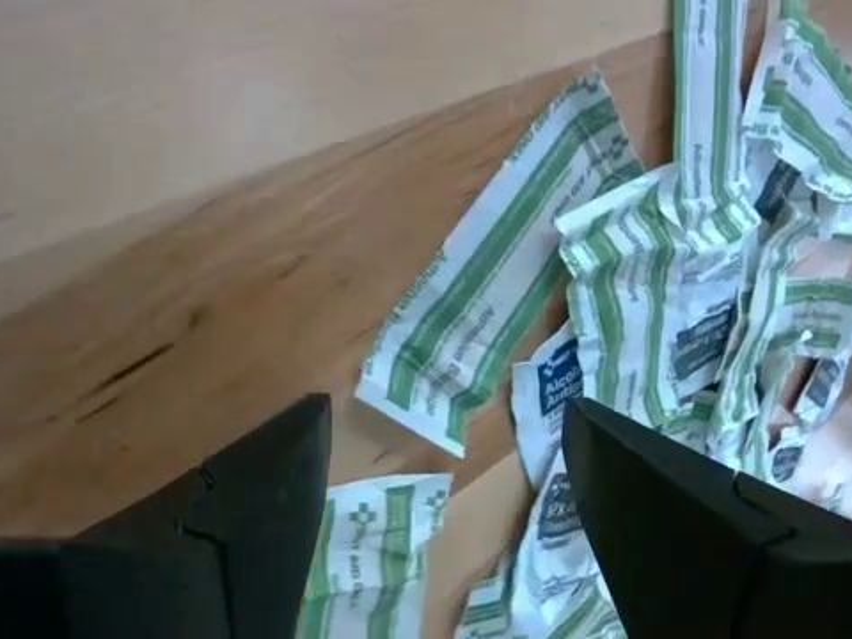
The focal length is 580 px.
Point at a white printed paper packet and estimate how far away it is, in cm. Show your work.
Position in the image: (455, 327)
Edges: (402, 423), (609, 94)
Apparent size = sqrt((609 - 402)**2 + (423 - 94)**2) = 389 px
True size ~ 7.9 cm
Distance = focal length * true size / apparent size = 580 * 7.9 / 389 = 11.8 cm
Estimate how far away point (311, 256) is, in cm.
9.3
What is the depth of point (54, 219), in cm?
7.2
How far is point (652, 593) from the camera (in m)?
0.073
